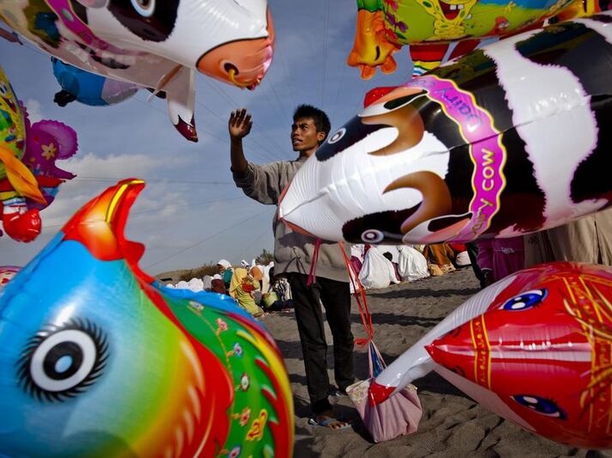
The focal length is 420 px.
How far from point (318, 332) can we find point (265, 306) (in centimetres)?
663

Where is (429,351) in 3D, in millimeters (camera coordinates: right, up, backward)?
(288, -286, -986)

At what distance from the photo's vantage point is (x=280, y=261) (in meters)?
2.45

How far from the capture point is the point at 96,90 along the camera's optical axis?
2.05 meters

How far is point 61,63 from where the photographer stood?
1.99m

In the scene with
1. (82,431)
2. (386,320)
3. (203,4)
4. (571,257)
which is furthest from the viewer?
(386,320)

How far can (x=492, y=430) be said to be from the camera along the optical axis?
2.04 meters

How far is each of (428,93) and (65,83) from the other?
1.82 m

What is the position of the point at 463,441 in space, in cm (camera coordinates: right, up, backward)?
(74, -100, -199)

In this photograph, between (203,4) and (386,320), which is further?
(386,320)

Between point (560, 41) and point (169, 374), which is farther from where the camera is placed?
point (560, 41)

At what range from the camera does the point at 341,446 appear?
215 centimetres

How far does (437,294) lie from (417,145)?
19.8 feet

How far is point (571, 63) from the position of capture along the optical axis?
0.92 meters

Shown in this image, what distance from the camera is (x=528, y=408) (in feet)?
3.02

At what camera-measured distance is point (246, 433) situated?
0.86m

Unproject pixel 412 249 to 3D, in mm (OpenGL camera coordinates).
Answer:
(2464, -478, -9734)

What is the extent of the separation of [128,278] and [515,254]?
6.28 feet

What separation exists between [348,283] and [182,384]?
1899 mm

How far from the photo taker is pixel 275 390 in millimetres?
947

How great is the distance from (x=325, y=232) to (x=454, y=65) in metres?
0.51

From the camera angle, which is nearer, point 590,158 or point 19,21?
point 590,158

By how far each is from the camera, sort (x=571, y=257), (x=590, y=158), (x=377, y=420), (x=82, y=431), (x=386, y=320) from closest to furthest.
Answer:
1. (x=82, y=431)
2. (x=590, y=158)
3. (x=571, y=257)
4. (x=377, y=420)
5. (x=386, y=320)
